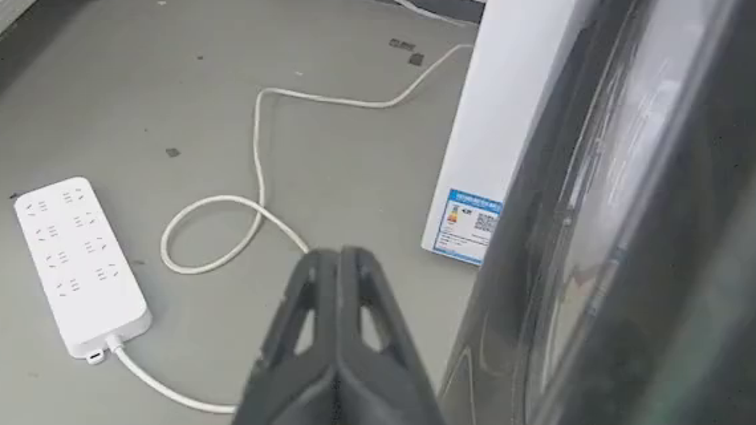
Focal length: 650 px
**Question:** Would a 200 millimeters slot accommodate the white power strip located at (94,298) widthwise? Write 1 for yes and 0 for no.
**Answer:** 1

